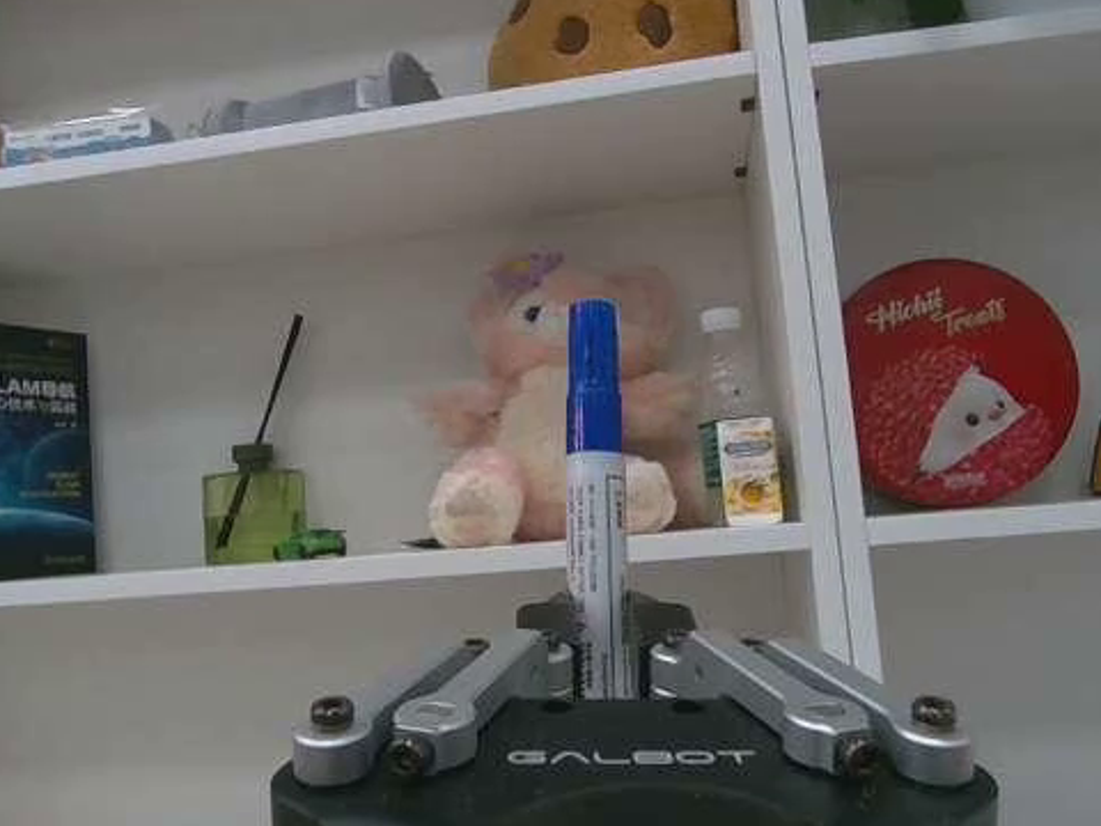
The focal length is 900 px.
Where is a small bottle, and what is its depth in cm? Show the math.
Pixel: (274, 510)
Edges: (205, 505), (304, 500)
Size in the image = sqrt((304 - 205)**2 + (505 - 500)**2) = 99 px
Physical size ~ 9.6 cm
Depth = focal length * physical size / size in the image = 900 * 9.6 / 99 = 87.3 cm
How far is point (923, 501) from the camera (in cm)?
73.9
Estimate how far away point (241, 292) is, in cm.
93.0
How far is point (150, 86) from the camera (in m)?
0.976
